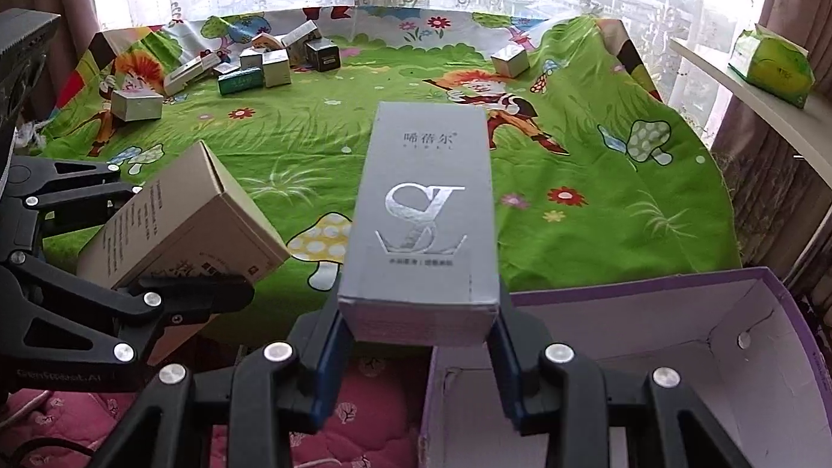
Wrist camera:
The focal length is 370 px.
[request] How about the silver-grey box at pixel (420, 277), does it exceed 7 cm across?
[reply] No.
[request] how far away is the white logo at pixel (420, 238) from the camera in this shot
Answer in a sentence.
[reply] The camera is 10.1 cm from the white logo at pixel (420, 238).
